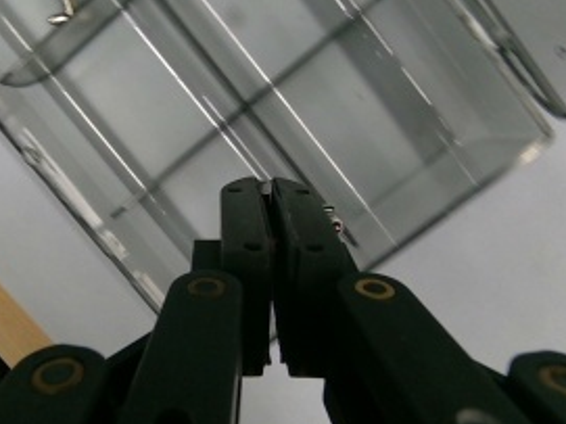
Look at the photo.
Question: nearer the camera? pixel (312, 203) or pixel (147, 151)
Answer in a sentence.
Answer: Looking at pixel (312, 203) and pixel (147, 151), what sits nearer the lens is pixel (312, 203).

Question: How far is pixel (84, 59) from me, looking through this camera? Answer in a sentence.
Answer: The camera is separated from pixel (84, 59) by 16.4 centimeters.

Question: distance from pixel (222, 74) to pixel (312, 203)? Answer in a sentence.
Answer: The 3D distance between pixel (222, 74) and pixel (312, 203) comes to 9.2 centimeters.

Question: Guess how far pixel (222, 74) is from the lens. Answer in a sentence.
Answer: Pixel (222, 74) lies at roughly 16.9 centimeters from the camera.

Question: Depth to pixel (5, 78), please. Answer in a sentence.
Answer: The distance from the camera to pixel (5, 78) is 16.3 centimeters.

Question: Let me know whether pixel (182, 163) is farther from the camera than 28 centimeters. Return a boolean.
Answer: False

